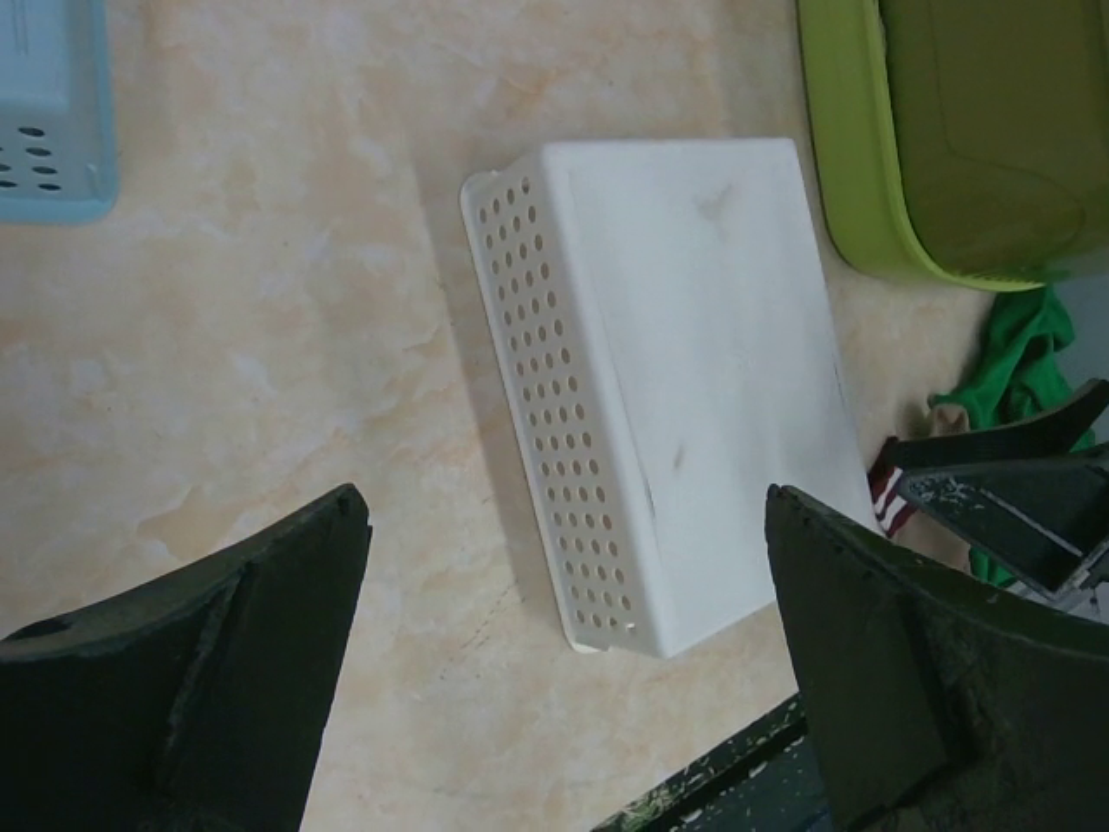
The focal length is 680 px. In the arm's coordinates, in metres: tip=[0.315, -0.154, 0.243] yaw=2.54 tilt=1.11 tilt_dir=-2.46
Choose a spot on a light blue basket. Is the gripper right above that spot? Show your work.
Light blue basket: at (59, 174)
Spot straight below the gripper: (352, 516)
Gap right in the image ≈ -0.131 m
Gap up in the image ≈ 0.134 m
Image right, in the arm's axes = (cos(yaw), sin(yaw)) = (cos(2.54), sin(2.54)) = (-0.824, 0.566)
Image up, in the arm's axes = (-sin(yaw), cos(yaw)) = (-0.566, -0.824)
Move = gap right * image right + gap up * image up = -0.131 * (-0.824, 0.566) + 0.134 * (-0.566, -0.824) = (0.032, -0.185) m
New position = tip + move = (0.315, -0.154) + (0.032, -0.185) = (0.347, -0.339) m
Distance to move = sqrt(0.032^2 + (-0.185)^2) = 0.188 m
Lined up (within 0.02 m)? 0.188 >= 0.02, so no
